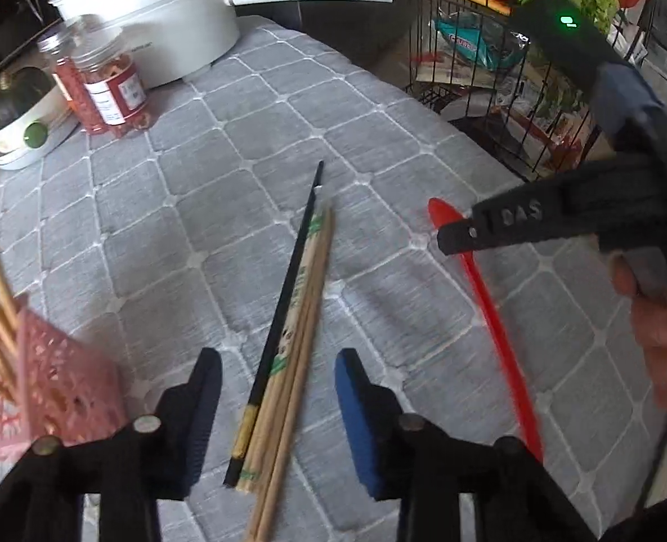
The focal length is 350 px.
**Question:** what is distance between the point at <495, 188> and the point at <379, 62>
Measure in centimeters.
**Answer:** about 82.3 cm

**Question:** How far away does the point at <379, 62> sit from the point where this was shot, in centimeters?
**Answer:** about 88.0 cm

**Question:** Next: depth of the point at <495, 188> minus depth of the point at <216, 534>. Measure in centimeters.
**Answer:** about 11.2 cm

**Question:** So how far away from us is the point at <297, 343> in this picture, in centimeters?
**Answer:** about 19.9 cm

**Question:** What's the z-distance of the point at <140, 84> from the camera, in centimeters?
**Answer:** about 27.5 cm

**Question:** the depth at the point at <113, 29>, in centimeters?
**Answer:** about 22.4 cm

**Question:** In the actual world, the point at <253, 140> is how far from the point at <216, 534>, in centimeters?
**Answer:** about 30.8 cm

